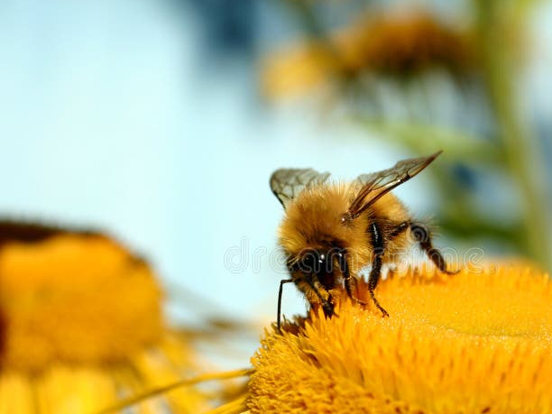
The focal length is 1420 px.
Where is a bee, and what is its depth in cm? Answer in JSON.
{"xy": [346, 231], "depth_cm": 12.2}
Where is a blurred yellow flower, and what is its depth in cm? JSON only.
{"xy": [371, 53], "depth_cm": 24.7}
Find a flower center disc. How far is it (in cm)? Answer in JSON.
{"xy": [483, 387], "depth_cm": 10.0}
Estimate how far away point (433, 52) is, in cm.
24.5
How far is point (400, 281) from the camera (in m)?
0.121
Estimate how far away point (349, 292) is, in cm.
11.7
